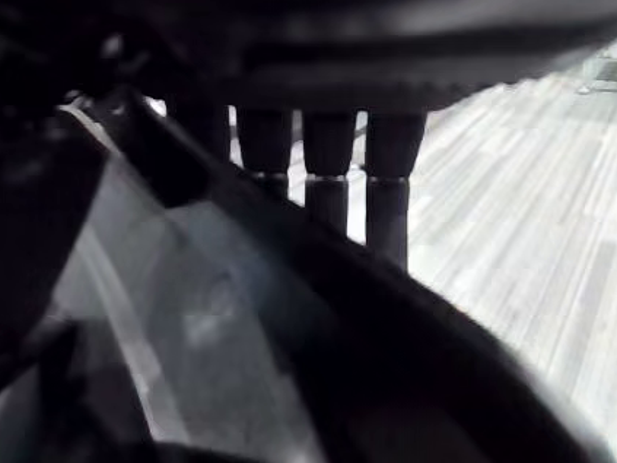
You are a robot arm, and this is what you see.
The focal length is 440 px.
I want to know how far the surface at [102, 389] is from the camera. The surface at [102, 389] sits about 2.6 in away.
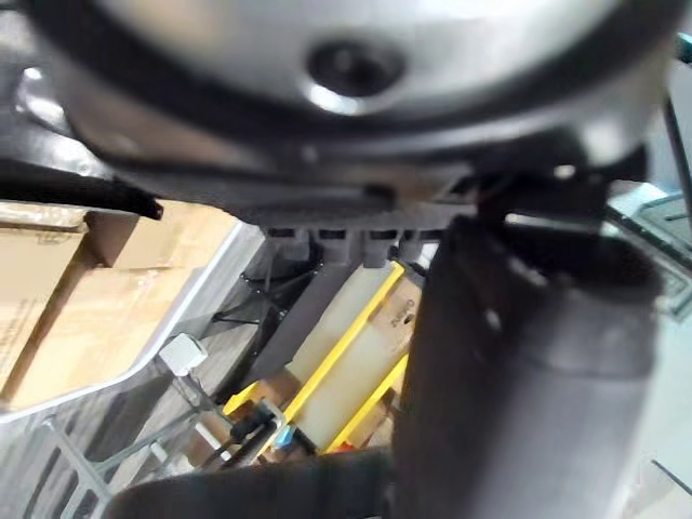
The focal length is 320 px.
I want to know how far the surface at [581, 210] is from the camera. The surface at [581, 210] sits about 1.9 in away.
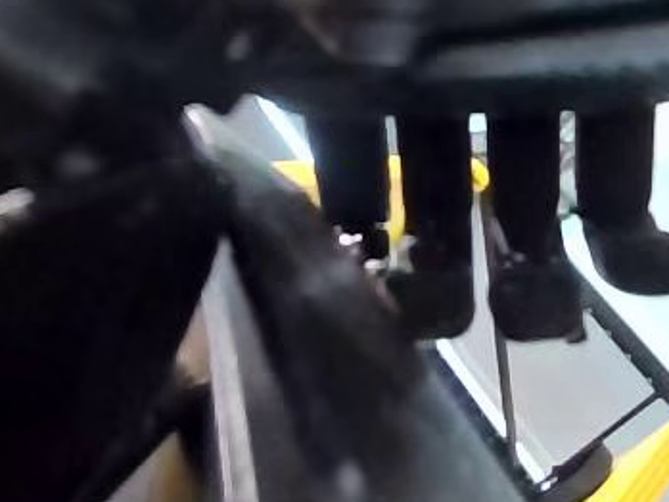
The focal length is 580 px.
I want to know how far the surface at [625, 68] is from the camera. The surface at [625, 68] sits about 2.3 in away.
